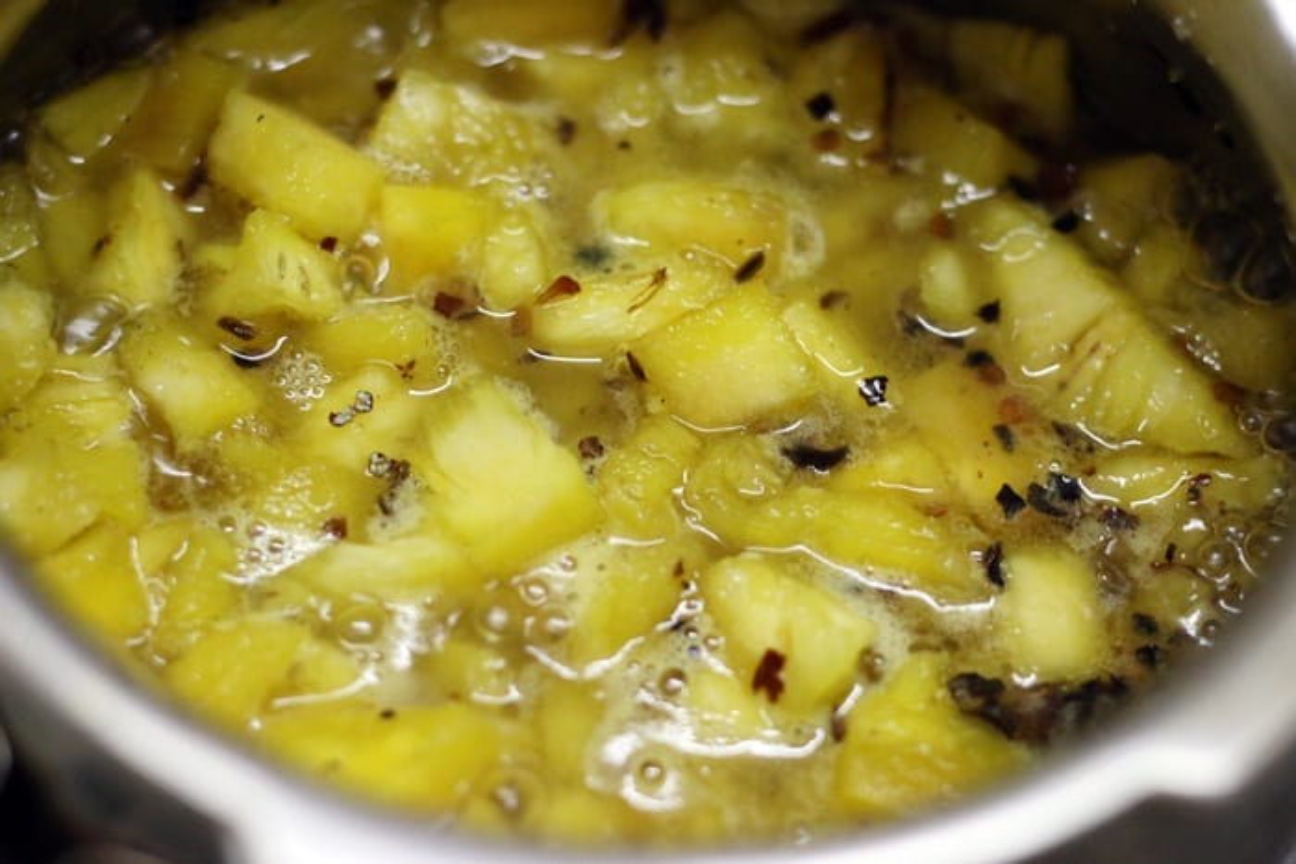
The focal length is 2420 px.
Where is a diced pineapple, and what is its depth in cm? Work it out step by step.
Location: (1091, 343)
Endpoints: (972, 224), (1243, 454)
Size in the image = sqrt((1243 - 972)^2 + (454 - 224)^2) = 355 px
Actual size ≈ 4.2 cm
Distance = focal length * actual size / size in the image = 2420 * 4.2 / 355 = 28.6 cm
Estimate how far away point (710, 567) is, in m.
0.267
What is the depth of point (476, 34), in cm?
31.3
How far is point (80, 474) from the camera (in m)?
0.264
